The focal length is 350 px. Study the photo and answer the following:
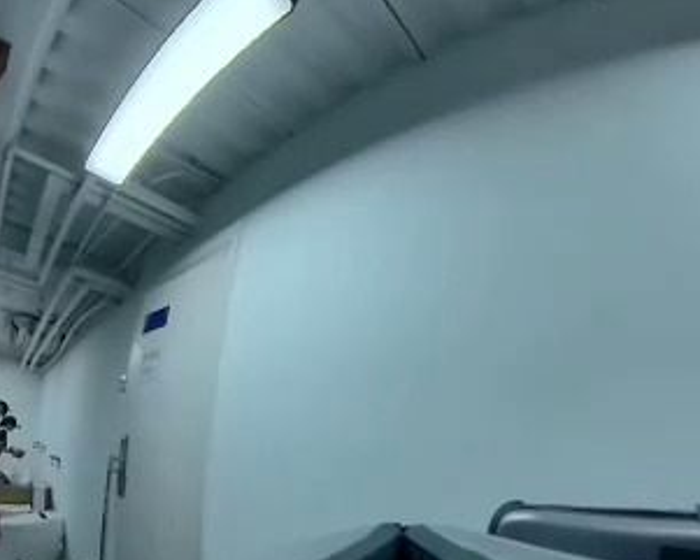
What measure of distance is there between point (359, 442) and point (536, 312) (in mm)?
557

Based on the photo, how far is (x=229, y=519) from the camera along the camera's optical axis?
1.041 m

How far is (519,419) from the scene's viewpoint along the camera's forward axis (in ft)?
2.107

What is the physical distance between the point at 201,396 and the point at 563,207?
1475 millimetres

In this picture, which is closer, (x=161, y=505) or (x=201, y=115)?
(x=161, y=505)

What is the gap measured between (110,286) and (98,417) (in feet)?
3.494

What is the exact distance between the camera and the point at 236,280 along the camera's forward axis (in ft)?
5.135

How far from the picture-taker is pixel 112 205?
1.955 metres

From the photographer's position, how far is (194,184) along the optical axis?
7.185ft

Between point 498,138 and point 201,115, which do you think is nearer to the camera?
point 498,138

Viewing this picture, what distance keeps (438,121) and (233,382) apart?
1.202 metres

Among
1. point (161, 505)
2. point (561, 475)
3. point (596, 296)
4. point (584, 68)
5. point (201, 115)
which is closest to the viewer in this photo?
point (561, 475)

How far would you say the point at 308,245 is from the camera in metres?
1.337

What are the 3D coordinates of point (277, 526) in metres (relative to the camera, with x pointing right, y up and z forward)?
(-0.245, -0.737, 0.905)

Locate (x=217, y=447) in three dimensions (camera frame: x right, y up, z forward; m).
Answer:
(-0.525, -0.616, 1.219)

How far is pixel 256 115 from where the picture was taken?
173.7 cm

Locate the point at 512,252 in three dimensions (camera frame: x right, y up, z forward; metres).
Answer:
(0.396, 0.080, 0.819)

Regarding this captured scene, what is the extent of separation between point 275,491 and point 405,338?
63.6 centimetres

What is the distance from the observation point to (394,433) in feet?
2.658

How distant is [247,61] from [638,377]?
1788 millimetres

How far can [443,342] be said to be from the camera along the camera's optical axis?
83.5 centimetres

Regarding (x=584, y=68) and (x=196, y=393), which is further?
(x=196, y=393)

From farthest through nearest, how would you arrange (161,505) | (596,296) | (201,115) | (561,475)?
(201,115) → (161,505) → (596,296) → (561,475)
